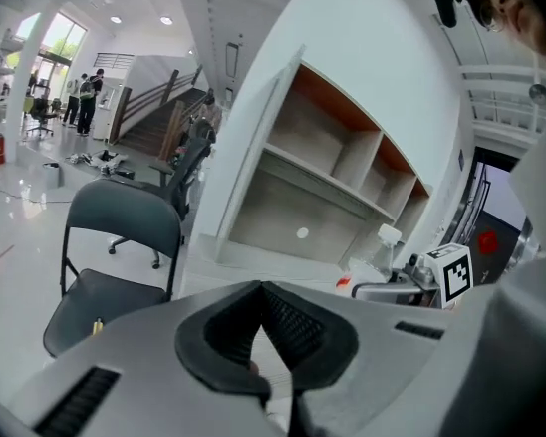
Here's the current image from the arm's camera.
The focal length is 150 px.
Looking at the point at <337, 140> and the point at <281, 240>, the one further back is the point at <281, 240>.
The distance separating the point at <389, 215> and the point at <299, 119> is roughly 498 millimeters.
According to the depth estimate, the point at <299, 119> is 414 millimeters from the camera.
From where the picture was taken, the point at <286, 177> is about 480 millimeters away.
